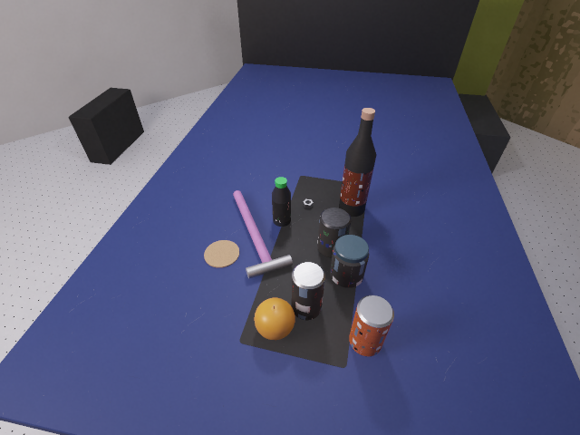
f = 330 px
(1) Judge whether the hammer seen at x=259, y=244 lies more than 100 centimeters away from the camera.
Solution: No.
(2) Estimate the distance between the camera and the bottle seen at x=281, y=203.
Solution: 86.0 centimeters, roughly.
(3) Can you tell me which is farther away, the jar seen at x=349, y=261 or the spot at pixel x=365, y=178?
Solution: The spot at pixel x=365, y=178 is the more distant one.
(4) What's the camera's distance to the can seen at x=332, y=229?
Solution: About 76.6 centimeters from the camera.
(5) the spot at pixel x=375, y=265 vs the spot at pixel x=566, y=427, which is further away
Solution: Looks like the spot at pixel x=375, y=265.
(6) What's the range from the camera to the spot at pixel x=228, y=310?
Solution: The camera is 73.0 centimeters from the spot at pixel x=228, y=310.
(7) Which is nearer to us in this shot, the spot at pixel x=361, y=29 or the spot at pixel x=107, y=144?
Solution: Pretty sure it's the spot at pixel x=361, y=29.
